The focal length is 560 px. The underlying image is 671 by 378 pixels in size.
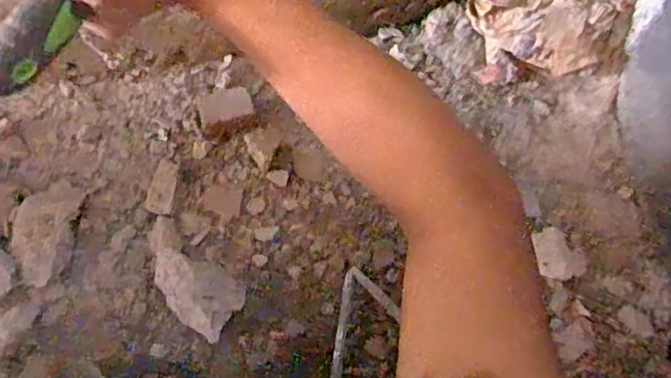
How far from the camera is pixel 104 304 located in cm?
67.8

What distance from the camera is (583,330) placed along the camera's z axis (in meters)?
0.636

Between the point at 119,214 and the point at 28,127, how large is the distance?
161 millimetres

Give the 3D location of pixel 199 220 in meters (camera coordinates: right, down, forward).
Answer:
(-0.172, 0.039, 0.708)

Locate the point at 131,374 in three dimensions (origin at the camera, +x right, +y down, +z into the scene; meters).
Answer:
(-0.241, 0.218, 0.659)

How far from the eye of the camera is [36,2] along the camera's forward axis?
1.000 feet

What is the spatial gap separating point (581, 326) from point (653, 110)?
26.1 cm

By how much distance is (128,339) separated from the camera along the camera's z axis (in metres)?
0.671

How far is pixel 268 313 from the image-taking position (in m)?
0.690

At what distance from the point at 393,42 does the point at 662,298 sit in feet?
1.419

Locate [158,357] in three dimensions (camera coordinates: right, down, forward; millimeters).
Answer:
(-212, 202, 670)

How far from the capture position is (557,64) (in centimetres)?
64.8

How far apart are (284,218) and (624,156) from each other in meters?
0.426

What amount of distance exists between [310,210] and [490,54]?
293 millimetres

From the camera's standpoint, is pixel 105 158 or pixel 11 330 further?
pixel 105 158

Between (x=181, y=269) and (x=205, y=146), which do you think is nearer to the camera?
(x=181, y=269)

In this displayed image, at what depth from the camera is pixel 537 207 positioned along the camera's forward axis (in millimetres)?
694

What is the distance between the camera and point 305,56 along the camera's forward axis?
0.350 meters

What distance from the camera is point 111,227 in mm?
702

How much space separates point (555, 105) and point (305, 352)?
435 millimetres
